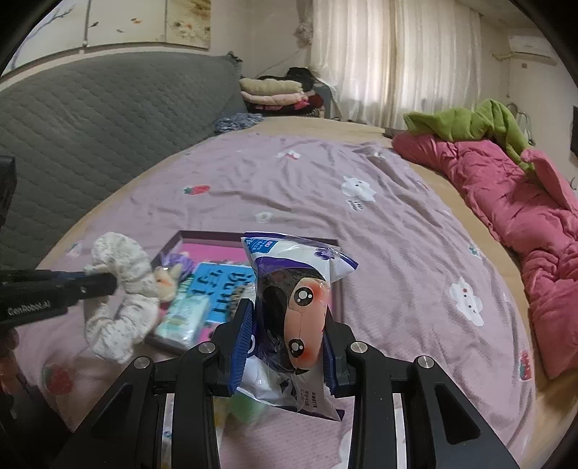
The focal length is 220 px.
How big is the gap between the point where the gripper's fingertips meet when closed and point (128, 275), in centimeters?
14.2

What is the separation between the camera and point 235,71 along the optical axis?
132.7 cm

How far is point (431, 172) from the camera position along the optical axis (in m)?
0.734

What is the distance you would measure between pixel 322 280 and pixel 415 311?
0.260 meters

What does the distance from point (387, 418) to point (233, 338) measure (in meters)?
0.065

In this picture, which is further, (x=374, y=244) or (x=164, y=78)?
(x=164, y=78)

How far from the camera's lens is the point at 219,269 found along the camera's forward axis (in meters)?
0.359

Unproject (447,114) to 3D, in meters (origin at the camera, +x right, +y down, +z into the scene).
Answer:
(0.682, -0.559, 0.627)

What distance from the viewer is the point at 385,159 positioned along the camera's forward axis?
657mm

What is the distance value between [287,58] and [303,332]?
2.876 meters

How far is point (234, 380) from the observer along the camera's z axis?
0.232ft

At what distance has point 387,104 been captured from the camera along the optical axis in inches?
79.64

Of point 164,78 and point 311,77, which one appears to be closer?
point 164,78

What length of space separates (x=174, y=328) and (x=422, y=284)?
1.217ft

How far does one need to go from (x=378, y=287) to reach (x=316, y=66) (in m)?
2.709

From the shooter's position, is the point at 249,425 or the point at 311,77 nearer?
the point at 249,425

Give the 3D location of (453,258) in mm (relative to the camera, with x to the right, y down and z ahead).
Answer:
(338, 22, 356)

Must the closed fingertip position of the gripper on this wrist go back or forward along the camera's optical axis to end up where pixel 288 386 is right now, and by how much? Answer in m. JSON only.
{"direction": "back", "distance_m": 0.034}

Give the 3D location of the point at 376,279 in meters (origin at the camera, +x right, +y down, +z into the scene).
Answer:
(0.144, 0.051, 0.328)

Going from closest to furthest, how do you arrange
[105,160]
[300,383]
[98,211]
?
[300,383]
[98,211]
[105,160]

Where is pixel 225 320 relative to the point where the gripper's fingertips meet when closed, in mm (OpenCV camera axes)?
(-80, 61, 148)

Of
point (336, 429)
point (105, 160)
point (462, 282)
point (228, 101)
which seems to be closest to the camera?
point (336, 429)

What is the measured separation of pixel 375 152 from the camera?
0.721 meters

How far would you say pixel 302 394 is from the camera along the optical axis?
8.8cm

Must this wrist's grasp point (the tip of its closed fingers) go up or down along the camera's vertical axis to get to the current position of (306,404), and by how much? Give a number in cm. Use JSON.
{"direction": "down", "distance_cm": 3.9}

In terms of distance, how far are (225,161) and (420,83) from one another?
103.28 inches

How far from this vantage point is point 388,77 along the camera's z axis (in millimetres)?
1799
